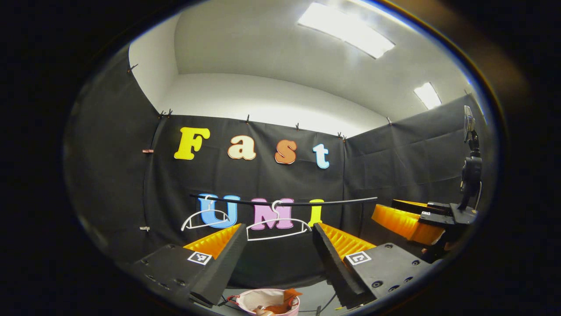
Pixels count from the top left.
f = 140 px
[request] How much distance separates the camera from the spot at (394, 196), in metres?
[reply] approx. 0.78 m
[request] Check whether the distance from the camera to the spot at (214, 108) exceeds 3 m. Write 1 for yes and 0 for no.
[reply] 0
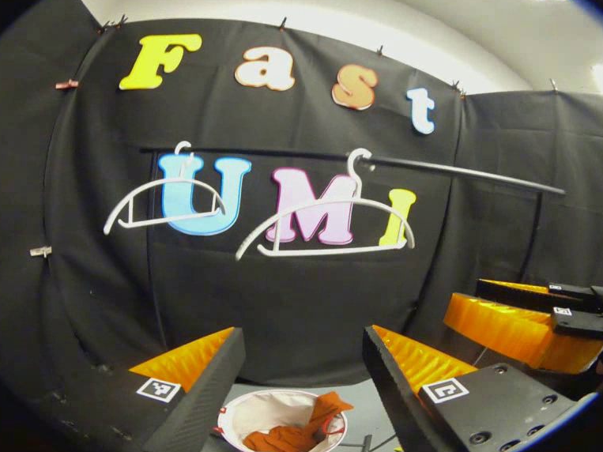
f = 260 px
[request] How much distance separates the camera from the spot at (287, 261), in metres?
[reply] approx. 0.92 m
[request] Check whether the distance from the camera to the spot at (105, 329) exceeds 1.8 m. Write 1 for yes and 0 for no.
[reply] 0
